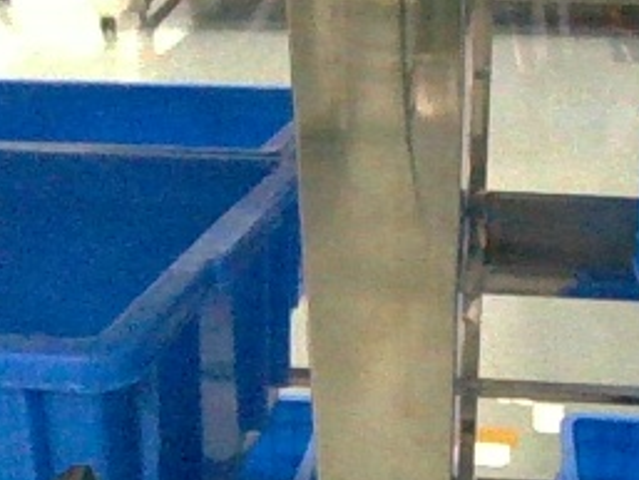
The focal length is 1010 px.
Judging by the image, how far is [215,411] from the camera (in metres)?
0.538

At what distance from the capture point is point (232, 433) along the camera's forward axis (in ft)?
1.915

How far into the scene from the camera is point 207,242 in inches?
20.16

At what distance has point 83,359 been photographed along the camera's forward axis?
37.4 centimetres

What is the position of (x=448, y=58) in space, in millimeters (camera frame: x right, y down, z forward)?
(27, -38, 212)

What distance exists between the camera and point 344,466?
0.872 ft

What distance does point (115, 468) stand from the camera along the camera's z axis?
0.406 meters

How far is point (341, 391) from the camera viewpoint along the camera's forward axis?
255mm

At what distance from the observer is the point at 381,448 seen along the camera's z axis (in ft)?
0.853

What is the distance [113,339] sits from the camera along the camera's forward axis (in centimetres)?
39.0

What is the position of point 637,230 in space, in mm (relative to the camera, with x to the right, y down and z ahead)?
(305, -10, 940)

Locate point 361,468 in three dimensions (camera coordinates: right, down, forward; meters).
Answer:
(0.011, 0.060, 0.265)
